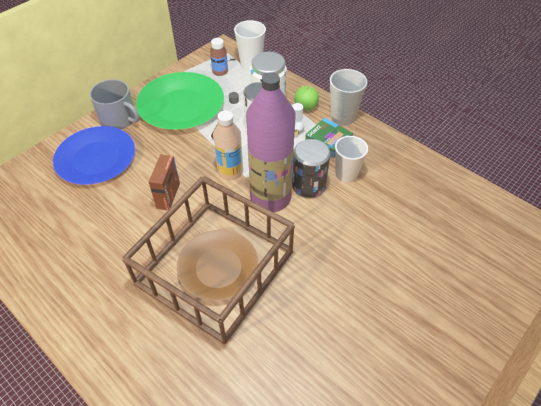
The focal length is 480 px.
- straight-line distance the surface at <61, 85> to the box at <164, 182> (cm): 67.8
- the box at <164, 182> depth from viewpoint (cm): 95.8
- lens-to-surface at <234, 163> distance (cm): 102.9
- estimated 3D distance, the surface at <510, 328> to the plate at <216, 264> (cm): 54.4
